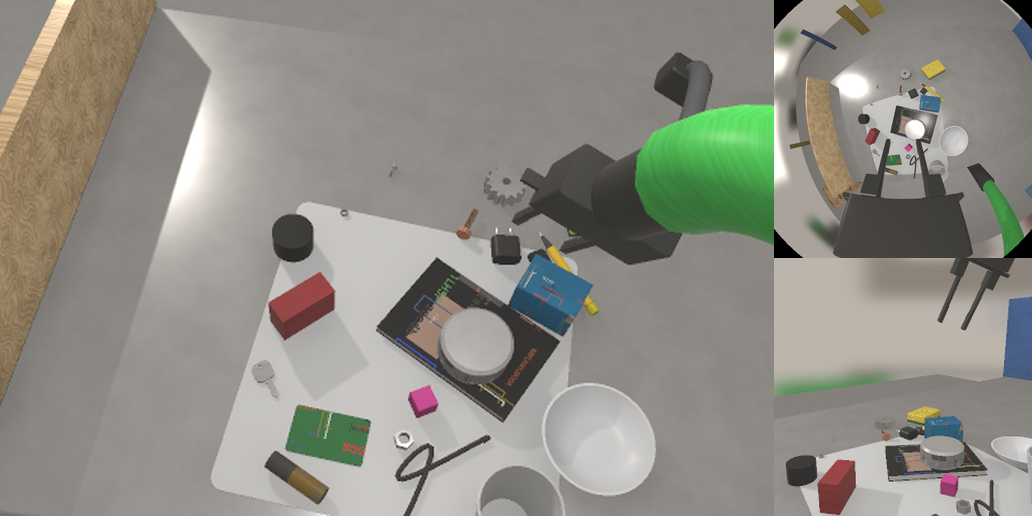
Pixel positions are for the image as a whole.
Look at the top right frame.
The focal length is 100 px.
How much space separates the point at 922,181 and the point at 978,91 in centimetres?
137.7

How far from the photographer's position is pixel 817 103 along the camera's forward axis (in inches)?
18.37

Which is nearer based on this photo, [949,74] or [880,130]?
[949,74]

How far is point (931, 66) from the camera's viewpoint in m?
0.36

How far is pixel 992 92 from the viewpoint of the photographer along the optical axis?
1.057ft

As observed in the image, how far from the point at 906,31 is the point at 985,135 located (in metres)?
1.89

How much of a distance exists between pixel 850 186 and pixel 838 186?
47.18 inches

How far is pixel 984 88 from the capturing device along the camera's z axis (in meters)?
0.33

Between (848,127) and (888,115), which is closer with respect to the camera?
(888,115)

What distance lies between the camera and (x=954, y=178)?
122.1 centimetres

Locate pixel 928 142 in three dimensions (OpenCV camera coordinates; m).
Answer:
(0.106, 0.056, 0.418)

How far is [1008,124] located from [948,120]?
0.35 meters

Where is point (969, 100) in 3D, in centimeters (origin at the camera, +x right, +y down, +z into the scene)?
(28.6, -12.3, 36.3)

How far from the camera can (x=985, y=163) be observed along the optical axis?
1.07m

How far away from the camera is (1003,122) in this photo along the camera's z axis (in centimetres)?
31.8

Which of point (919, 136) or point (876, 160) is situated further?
point (876, 160)

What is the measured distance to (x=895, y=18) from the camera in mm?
1155
